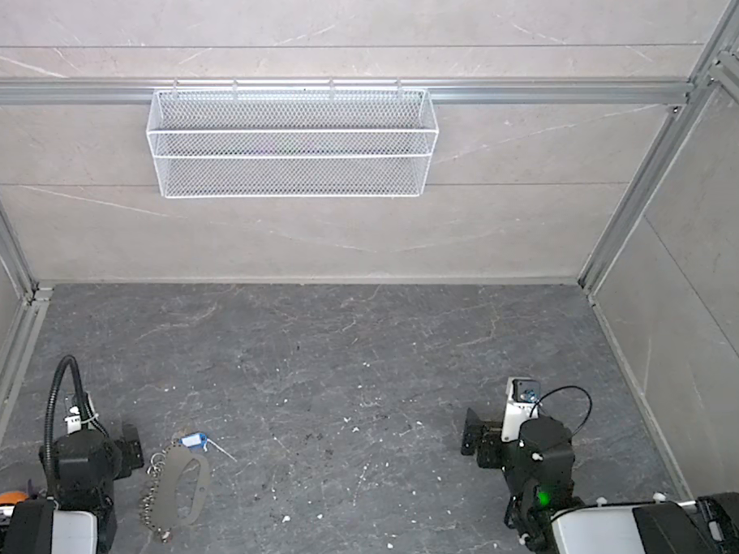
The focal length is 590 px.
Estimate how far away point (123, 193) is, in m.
1.096
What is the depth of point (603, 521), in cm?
60.4
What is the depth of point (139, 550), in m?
0.885
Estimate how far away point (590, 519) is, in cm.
66.9
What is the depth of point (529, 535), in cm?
71.4
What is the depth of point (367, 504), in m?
0.928
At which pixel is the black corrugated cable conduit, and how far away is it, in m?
(88, 418), 0.814 m
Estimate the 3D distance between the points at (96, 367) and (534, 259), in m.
0.908
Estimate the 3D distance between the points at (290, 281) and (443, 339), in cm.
33.2
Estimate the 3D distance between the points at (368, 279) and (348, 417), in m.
0.360
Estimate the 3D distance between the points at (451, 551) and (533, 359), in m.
0.421
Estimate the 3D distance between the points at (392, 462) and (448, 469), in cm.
9.2
